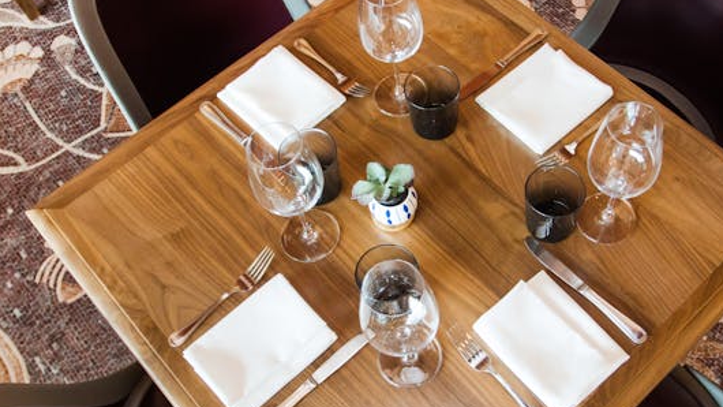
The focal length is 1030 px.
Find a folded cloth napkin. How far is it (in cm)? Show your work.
Location: (259, 346)
Opposite edges: (209, 387), (308, 305)
Size in the image = √((308 − 209)² + (387 − 305)²) = 129 px
Physical size ≈ 17.3 cm
Depth = focal length × physical size / size in the image = 1030 × 17.3 / 129 = 138.1 cm
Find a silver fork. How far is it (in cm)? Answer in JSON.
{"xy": [489, 368], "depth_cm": 136.4}
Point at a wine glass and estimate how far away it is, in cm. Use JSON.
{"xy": [389, 32], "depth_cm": 151.8}
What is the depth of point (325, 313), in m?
1.41
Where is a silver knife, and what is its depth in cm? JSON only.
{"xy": [307, 387], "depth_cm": 135.8}
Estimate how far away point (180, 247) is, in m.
1.46
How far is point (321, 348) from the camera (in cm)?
138.1
